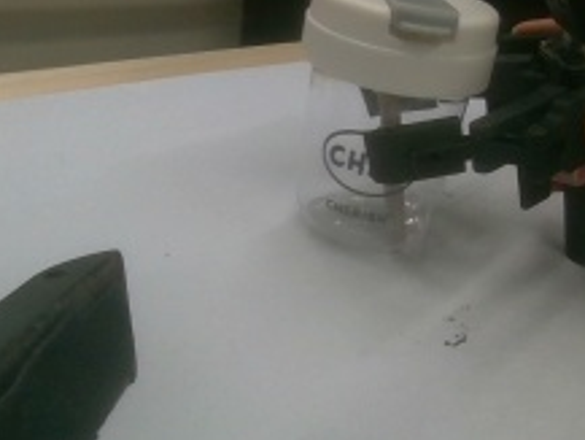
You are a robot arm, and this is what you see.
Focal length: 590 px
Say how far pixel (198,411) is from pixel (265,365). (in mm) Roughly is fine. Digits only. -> 31
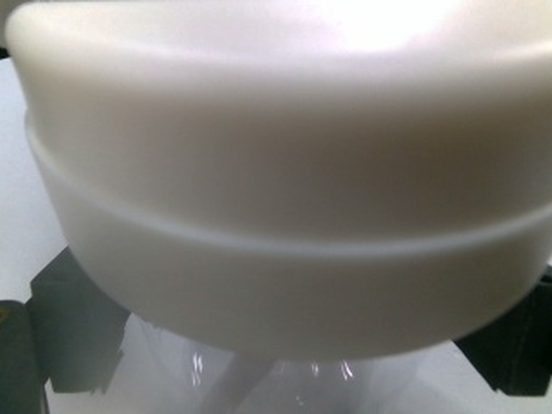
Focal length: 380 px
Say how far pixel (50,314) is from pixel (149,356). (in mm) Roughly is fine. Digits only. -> 76
